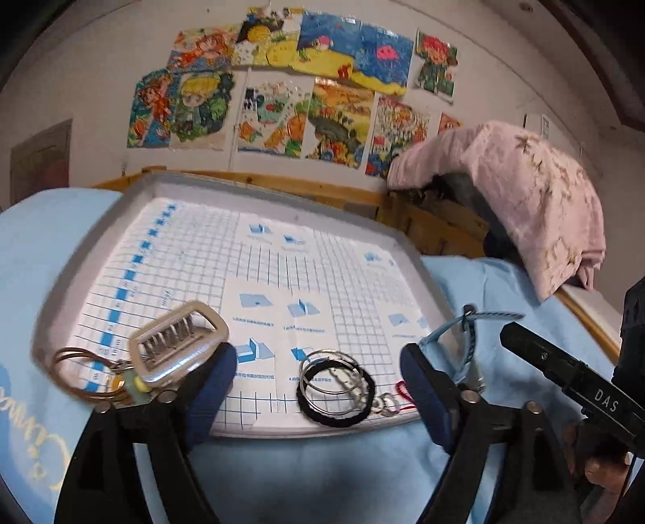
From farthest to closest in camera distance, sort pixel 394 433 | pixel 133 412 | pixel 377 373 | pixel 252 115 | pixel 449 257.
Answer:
pixel 252 115 → pixel 449 257 → pixel 377 373 → pixel 394 433 → pixel 133 412

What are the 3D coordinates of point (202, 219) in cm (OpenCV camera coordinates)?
(-12.7, -6.7, 24.3)

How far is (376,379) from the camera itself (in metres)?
0.18

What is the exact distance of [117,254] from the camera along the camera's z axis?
0.17 meters

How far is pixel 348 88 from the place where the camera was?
0.78 m

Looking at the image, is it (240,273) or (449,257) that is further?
(449,257)

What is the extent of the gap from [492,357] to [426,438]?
0.13 metres

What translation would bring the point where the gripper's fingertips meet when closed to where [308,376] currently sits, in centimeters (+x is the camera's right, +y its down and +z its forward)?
(-0.7, 3.2, 3.4)

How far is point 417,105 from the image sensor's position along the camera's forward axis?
32.60 inches

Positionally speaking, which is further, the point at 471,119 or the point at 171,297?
the point at 471,119

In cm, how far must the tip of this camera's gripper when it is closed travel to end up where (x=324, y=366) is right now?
5.2

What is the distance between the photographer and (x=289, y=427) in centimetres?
13.4

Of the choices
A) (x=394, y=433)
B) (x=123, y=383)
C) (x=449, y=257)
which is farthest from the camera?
(x=449, y=257)

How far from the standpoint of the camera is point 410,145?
0.92 metres

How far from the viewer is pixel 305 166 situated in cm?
93.2

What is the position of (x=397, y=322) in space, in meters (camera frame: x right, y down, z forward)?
(0.079, 0.042, 0.240)

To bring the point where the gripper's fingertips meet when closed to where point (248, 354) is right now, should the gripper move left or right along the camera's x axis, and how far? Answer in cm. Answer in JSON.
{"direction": "left", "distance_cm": 4.9}

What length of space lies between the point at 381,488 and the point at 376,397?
0.07 metres

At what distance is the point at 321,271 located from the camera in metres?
0.25

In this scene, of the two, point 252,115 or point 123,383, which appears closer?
point 123,383

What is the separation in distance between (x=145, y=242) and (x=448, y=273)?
377 mm

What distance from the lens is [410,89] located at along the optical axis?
78.8 cm

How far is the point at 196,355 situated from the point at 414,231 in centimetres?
93.1

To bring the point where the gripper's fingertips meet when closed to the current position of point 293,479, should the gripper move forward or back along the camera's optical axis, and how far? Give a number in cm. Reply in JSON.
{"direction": "back", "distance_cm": 2.1}

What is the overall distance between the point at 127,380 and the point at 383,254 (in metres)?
0.32

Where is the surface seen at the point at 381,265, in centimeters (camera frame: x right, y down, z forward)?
(8.0, -2.1, 30.9)

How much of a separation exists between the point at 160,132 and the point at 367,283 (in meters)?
1.09
